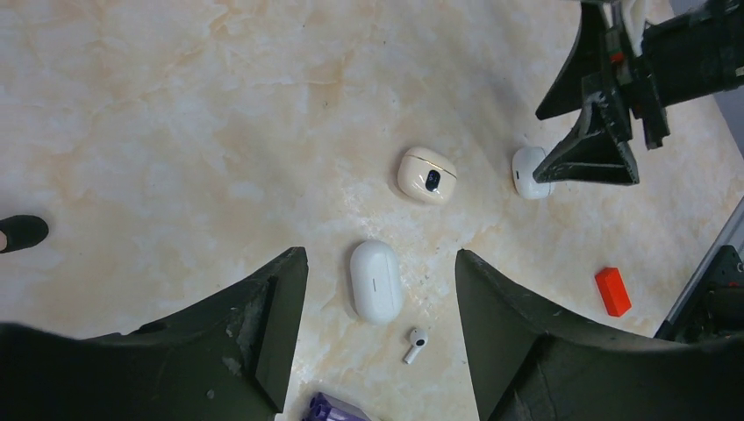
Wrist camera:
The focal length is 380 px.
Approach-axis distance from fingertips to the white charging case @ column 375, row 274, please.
7.2cm
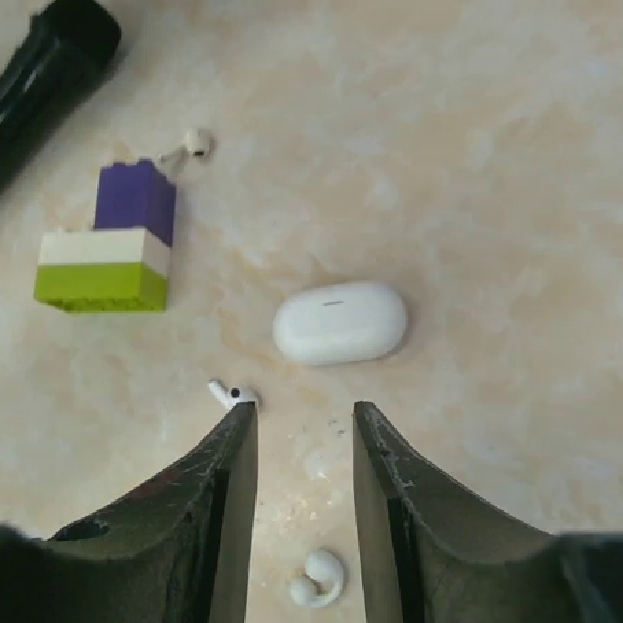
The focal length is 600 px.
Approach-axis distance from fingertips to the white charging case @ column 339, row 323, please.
11.2cm
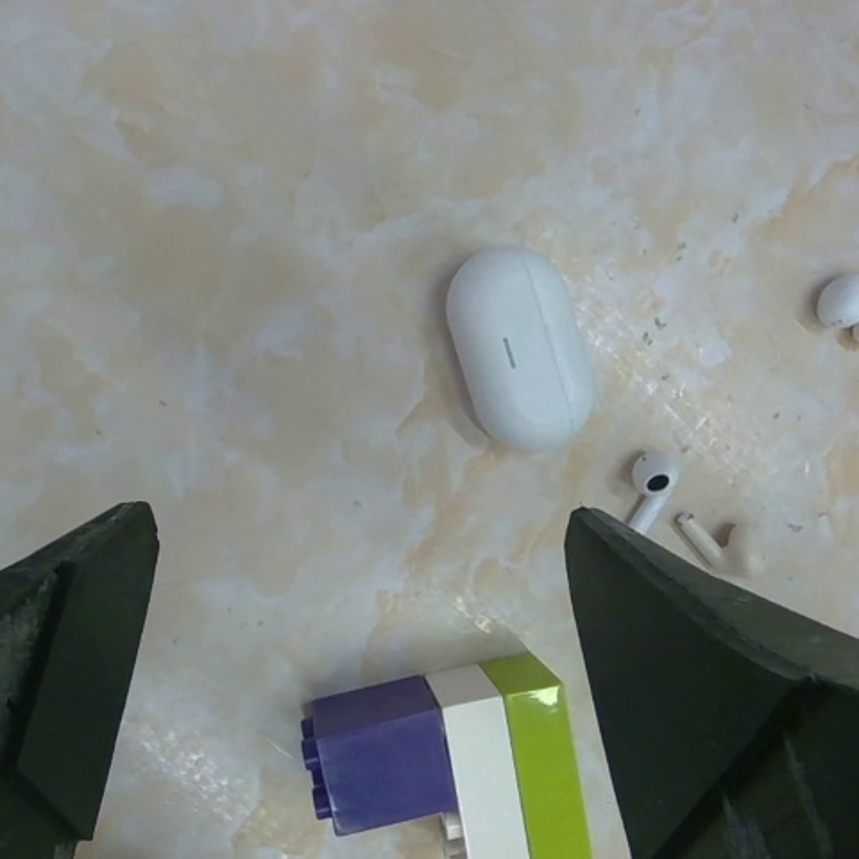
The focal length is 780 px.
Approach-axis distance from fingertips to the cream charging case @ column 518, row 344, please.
9.5cm
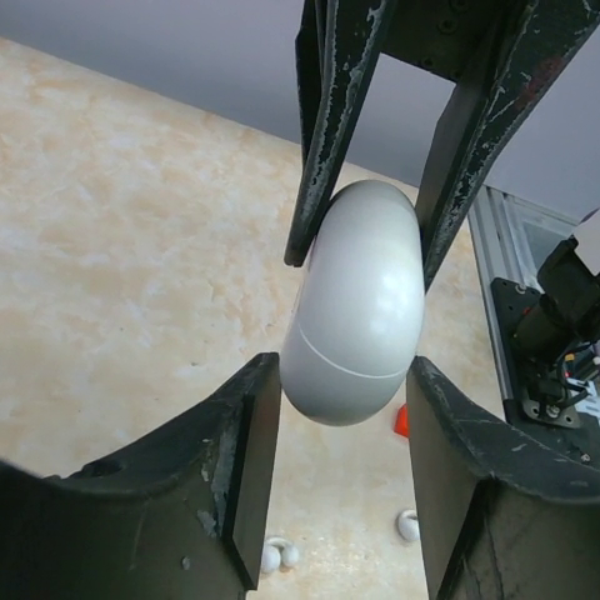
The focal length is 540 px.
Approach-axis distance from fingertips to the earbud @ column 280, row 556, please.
2.0cm
